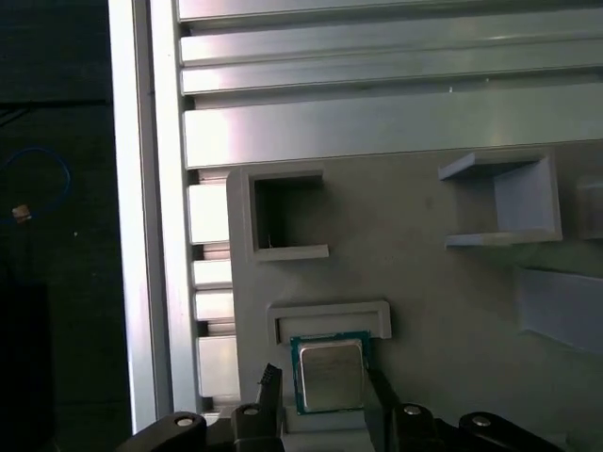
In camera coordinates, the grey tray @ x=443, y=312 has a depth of 0.186m.
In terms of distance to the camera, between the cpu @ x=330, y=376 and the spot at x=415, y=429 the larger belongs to the cpu @ x=330, y=376.
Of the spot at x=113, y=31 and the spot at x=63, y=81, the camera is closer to the spot at x=113, y=31.
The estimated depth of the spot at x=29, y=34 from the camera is 1.092m.
